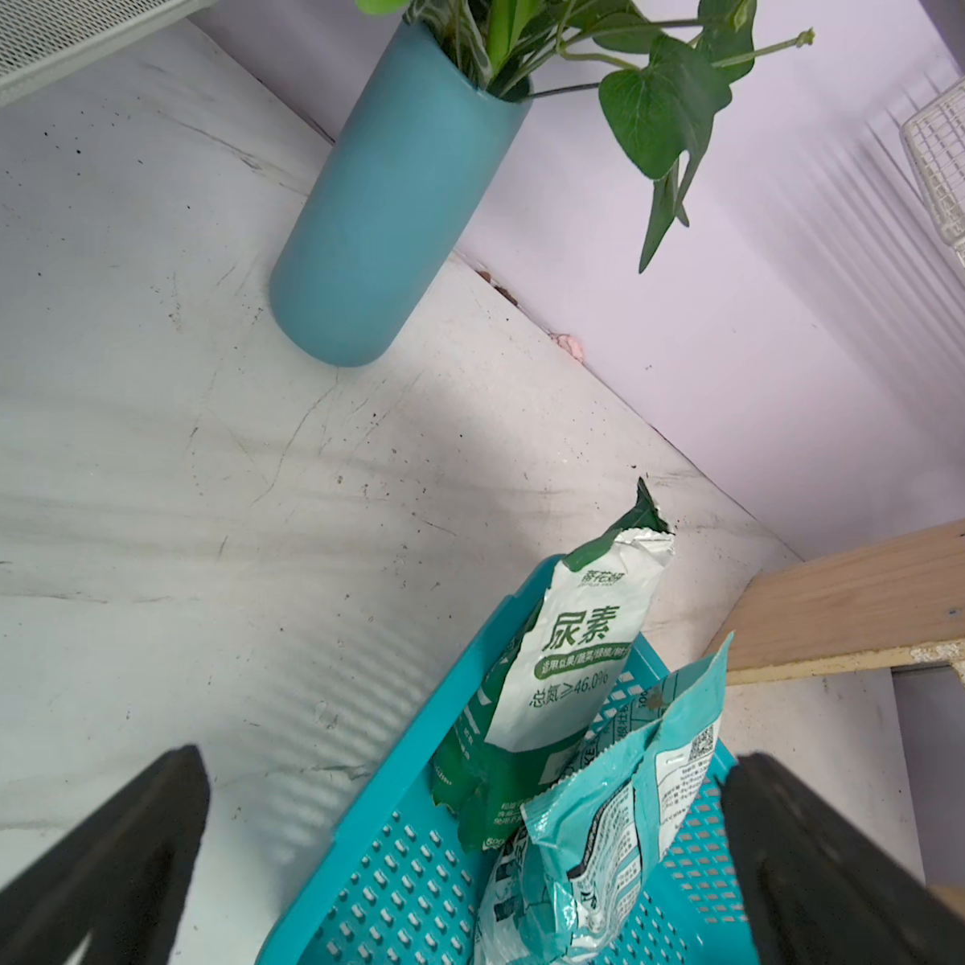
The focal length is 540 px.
the teal basket at [387, 902] left-right relation to gripper = left
the teal basket at [387, 902] forward separation from the jaw tips along the gripper's axis (inches) = 4
Up/down to aim the jaws at the teal basket at [387, 902] (camera frame) = down
